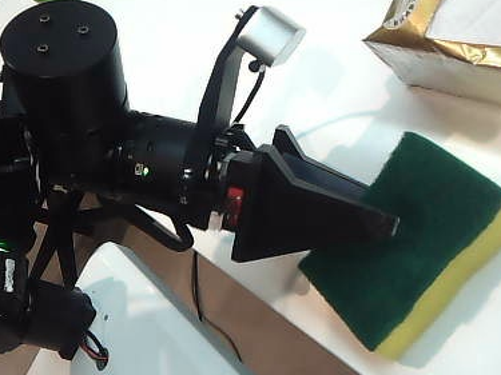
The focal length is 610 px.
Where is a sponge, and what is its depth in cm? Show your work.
Position in the image: (392, 284)
Opposite edges: (347, 323), (472, 169)
Apparent size = √((472 - 347)² + (323 - 169)²) = 198 px
Actual size ≈ 10.0 cm
Depth = focal length × actual size / apparent size = 610 × 10.0 / 198 = 30.8 cm
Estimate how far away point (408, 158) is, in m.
0.328
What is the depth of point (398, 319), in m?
0.306
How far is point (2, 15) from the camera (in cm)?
117.2
